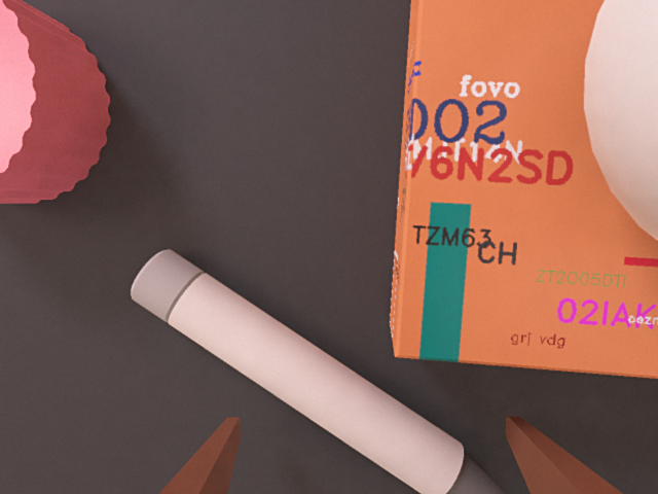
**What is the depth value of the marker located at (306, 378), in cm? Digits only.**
12.0

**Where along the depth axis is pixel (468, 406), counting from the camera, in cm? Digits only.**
13.3

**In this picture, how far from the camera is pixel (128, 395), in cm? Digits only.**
14.3

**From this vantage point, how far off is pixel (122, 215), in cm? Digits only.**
13.8

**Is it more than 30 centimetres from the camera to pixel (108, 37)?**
No

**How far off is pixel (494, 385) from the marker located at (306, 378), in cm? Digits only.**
5.4

